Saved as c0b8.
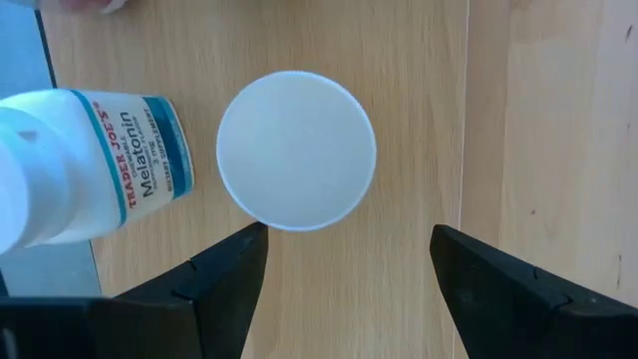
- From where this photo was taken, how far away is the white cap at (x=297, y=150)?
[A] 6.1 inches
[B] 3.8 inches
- B
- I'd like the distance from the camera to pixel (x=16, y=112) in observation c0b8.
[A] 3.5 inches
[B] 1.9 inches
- A
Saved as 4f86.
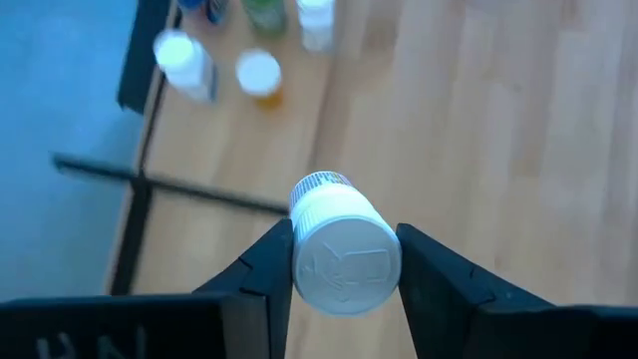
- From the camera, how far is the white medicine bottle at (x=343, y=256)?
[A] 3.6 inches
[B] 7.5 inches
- A
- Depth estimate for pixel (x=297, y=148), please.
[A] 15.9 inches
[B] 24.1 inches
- A
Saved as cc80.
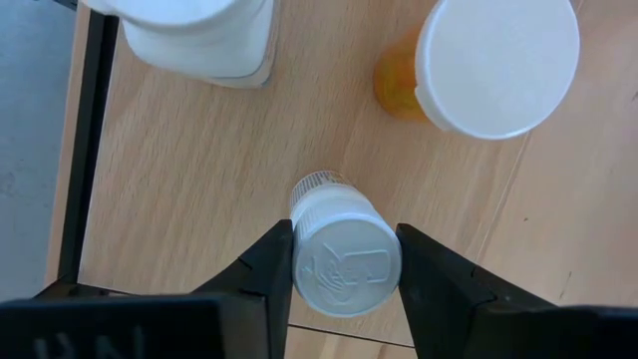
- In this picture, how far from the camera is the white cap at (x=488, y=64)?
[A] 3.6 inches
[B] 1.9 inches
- A
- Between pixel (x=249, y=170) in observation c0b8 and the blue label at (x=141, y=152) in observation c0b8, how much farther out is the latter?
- 1.0 inches
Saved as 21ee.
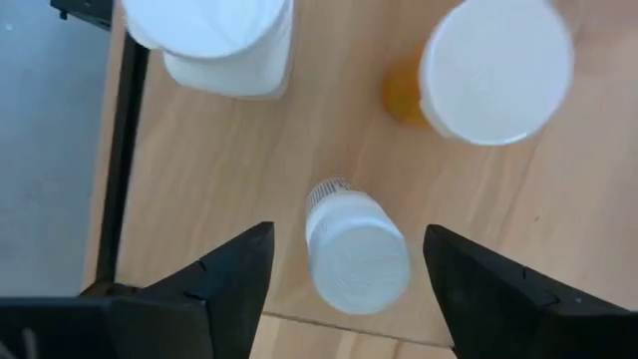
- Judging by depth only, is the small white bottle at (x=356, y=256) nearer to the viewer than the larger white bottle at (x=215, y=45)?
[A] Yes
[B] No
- B
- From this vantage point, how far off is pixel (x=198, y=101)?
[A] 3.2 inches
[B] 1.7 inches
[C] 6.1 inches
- C
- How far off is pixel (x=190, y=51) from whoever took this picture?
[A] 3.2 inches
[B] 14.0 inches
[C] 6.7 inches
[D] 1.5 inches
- A
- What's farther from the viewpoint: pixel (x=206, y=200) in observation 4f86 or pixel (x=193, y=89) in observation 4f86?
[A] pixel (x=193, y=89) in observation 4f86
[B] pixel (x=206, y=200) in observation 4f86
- B
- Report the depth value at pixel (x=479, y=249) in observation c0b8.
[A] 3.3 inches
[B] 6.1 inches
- A
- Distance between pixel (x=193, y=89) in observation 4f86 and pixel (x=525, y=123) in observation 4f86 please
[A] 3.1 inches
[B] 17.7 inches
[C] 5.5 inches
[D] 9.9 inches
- B
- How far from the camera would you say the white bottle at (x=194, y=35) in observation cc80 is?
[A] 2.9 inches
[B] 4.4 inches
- A
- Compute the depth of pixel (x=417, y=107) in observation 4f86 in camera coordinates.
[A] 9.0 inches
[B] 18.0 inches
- B
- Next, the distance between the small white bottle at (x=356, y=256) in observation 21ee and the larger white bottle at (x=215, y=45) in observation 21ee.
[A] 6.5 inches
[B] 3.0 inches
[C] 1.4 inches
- B
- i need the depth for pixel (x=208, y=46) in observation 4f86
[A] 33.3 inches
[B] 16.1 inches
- B
